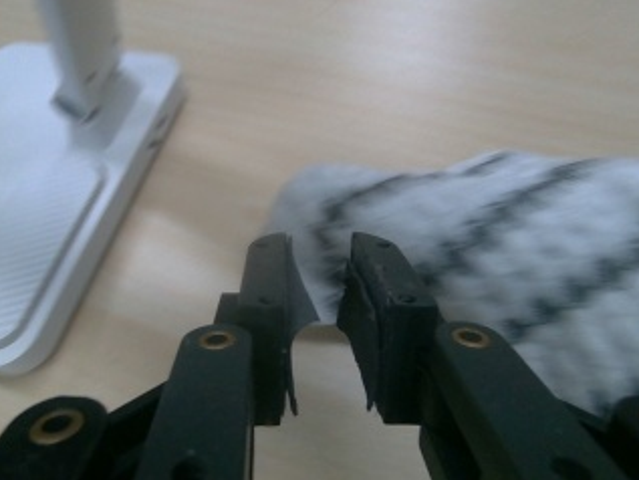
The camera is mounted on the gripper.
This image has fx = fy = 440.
- distant one of pixel (162, 349), pixel (162, 19): Pixel (162, 19)
- distant one of pixel (176, 124), pixel (315, 378): Pixel (176, 124)
- distant one of pixel (17, 265), pixel (174, 188): Pixel (174, 188)
- pixel (111, 57) camera distance: 18.3 centimetres
- straight-line distance pixel (162, 349) to pixel (315, 378): 6.3 centimetres
- measured distance pixel (176, 124) to pixel (162, 19): 9.0 centimetres
